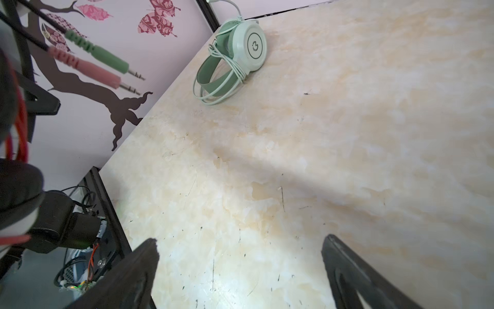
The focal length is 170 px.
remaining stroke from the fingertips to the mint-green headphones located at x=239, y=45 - 373 mm
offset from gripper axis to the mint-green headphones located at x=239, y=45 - right 5 mm, up 101 mm
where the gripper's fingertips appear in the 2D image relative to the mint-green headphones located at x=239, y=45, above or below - below
